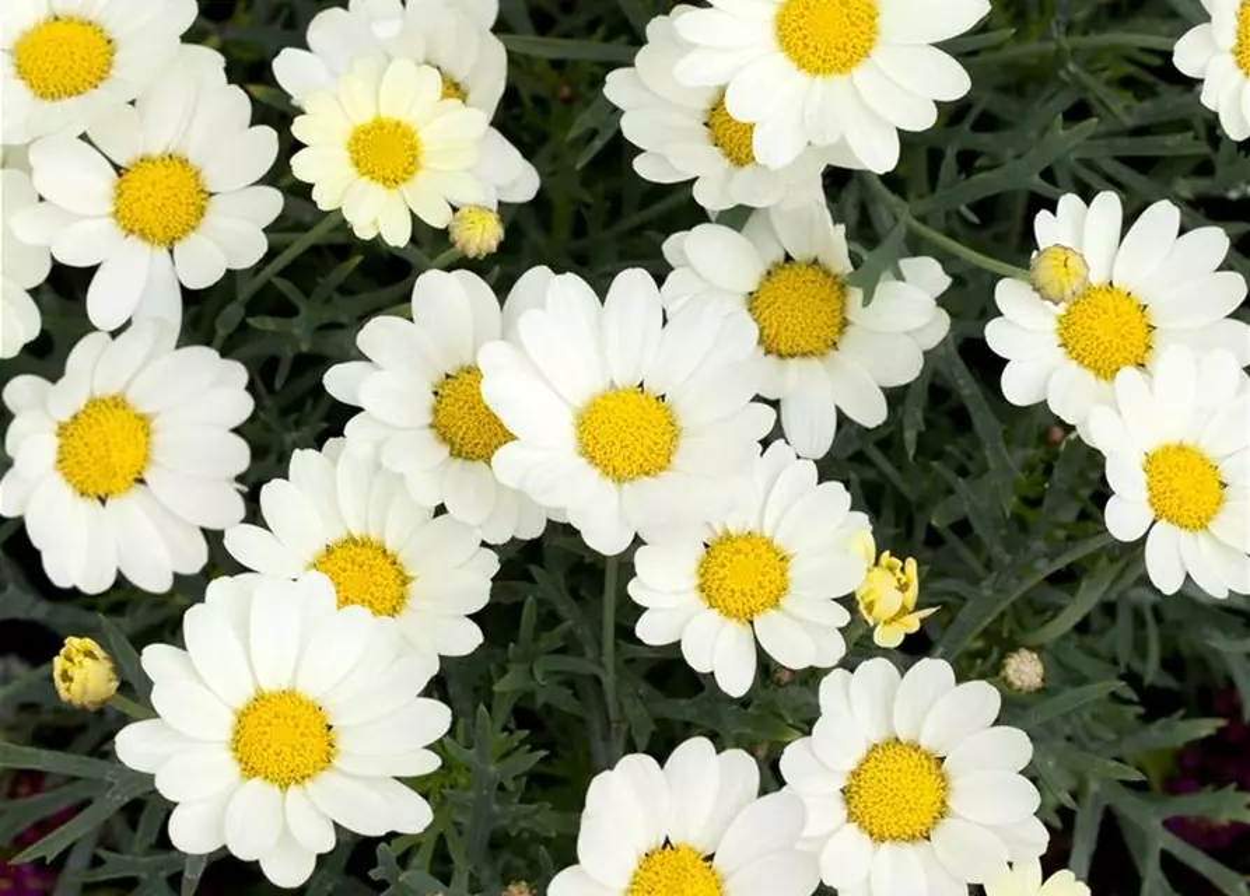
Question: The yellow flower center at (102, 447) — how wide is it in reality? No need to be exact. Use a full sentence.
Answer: The span of the yellow flower center at (102, 447) from edge to edge is 15 millimeters.

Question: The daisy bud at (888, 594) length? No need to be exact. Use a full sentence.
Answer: The object referred to as the daisy bud at (888, 594) is roughly 17 millimeters long.

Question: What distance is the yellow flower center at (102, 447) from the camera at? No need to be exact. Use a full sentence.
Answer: The z-distance from the camera to the yellow flower center at (102, 447) is 335 millimeters.

